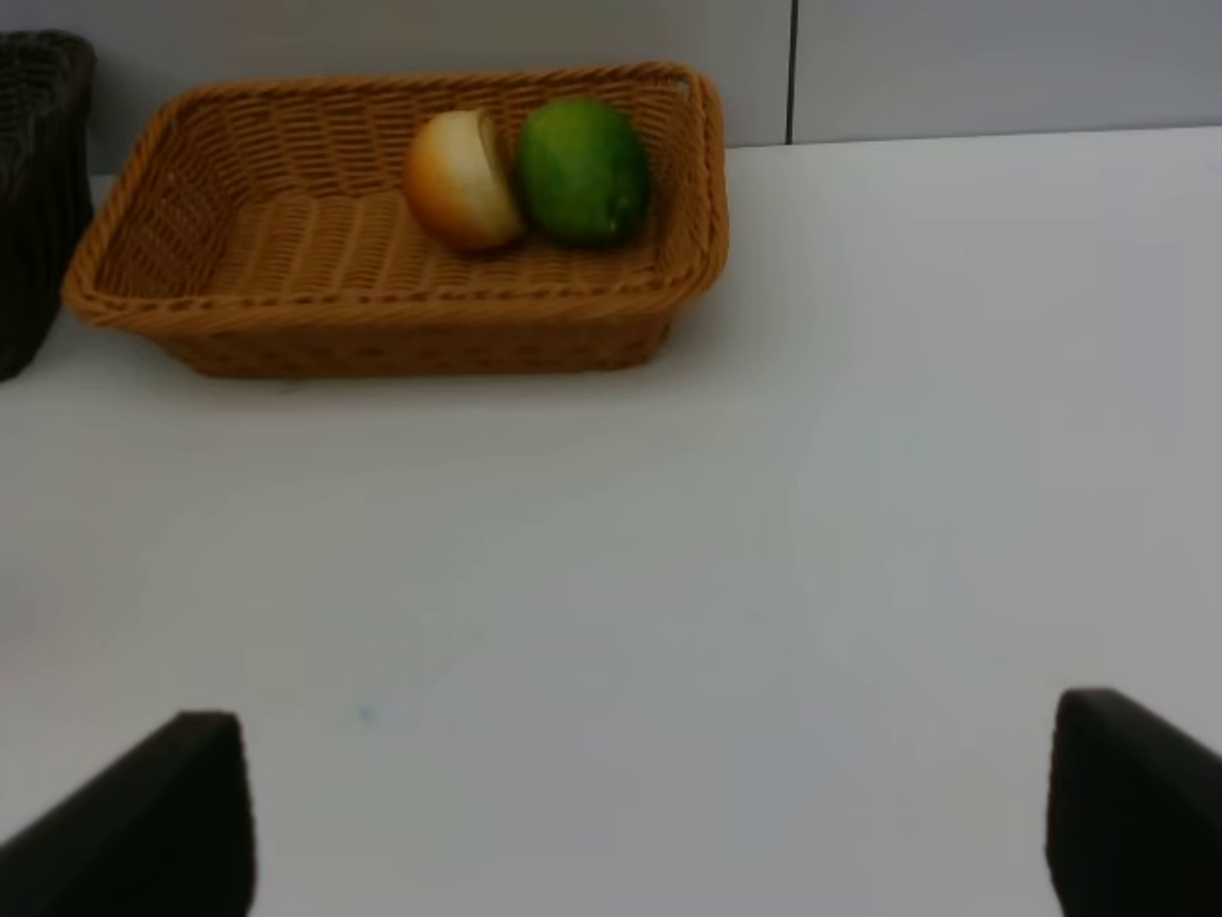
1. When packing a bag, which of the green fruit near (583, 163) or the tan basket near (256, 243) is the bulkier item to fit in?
the tan basket
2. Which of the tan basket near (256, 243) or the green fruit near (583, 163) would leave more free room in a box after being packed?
the green fruit
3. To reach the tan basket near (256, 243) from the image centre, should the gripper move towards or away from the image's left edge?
towards
